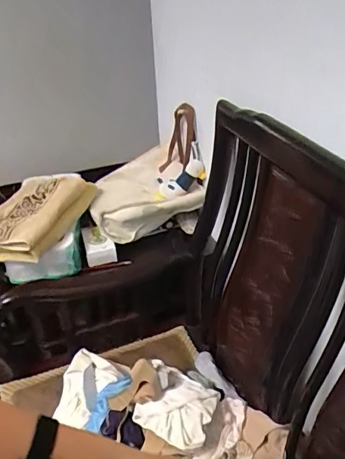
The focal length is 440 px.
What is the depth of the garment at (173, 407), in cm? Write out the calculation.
Edge pixels: (135, 403), (205, 440)
True size ≈ 17.1 cm
Size in pixels = √((205 - 135)² + (440 - 403)²) = 79 px
Distance from the camera = focal length · true size / size in pixels = 440 · 17.1 / 79 = 95.2 cm
